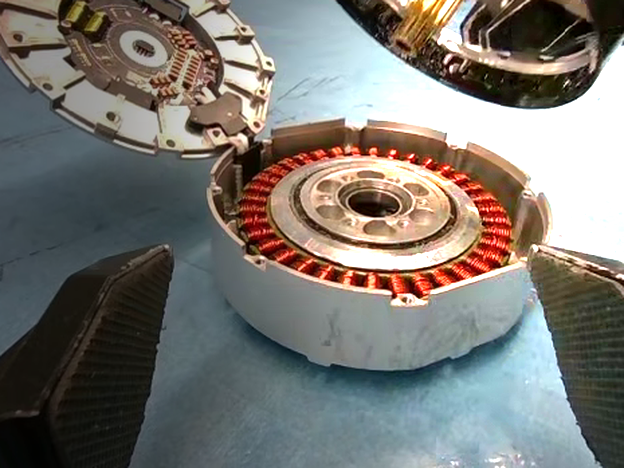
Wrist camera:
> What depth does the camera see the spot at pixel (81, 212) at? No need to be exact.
189 millimeters
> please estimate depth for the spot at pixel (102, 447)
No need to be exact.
72 millimeters
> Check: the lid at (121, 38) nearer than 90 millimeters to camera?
nope
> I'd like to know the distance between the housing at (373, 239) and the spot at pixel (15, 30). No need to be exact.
114 millimeters
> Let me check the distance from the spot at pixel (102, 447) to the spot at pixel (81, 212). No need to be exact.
134 millimeters
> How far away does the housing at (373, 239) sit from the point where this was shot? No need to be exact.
137 millimeters
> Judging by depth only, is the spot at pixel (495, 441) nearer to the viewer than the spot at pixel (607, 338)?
nope
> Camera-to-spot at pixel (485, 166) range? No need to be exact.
166 millimeters
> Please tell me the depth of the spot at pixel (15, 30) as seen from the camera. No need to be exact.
143 millimeters
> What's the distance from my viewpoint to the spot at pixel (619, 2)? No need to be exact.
113 millimeters
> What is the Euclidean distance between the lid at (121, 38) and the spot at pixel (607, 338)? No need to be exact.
162 millimeters
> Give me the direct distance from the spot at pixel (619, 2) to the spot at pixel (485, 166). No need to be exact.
62 millimeters
